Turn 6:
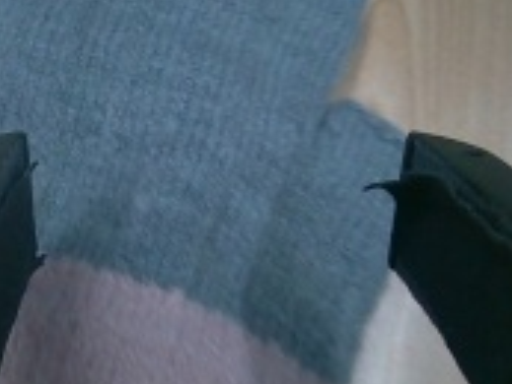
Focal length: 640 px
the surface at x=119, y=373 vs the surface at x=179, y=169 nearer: surface at x=119, y=373
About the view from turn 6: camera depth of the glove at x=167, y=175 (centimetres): 12.2
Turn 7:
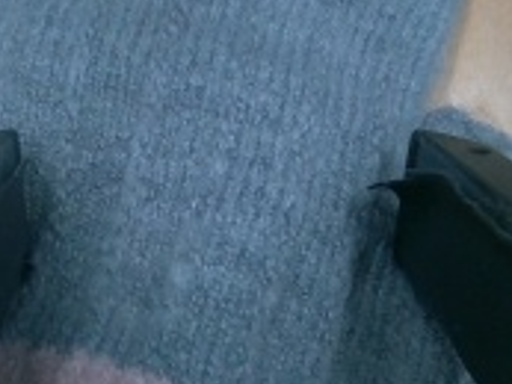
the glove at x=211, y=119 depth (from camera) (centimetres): 9.5
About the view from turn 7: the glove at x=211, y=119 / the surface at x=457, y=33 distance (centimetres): 6.7
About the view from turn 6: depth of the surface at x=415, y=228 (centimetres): 9.4
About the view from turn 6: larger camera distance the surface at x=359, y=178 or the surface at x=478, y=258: surface at x=359, y=178
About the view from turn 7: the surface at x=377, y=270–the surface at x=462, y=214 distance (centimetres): 2.2
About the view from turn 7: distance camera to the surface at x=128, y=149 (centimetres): 9.2
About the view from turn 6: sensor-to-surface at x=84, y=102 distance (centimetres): 12.8
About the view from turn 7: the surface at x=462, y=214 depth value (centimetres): 8.2
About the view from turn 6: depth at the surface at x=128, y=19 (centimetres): 13.9
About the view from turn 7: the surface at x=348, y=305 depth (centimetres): 9.6
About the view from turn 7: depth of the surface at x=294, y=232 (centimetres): 9.4
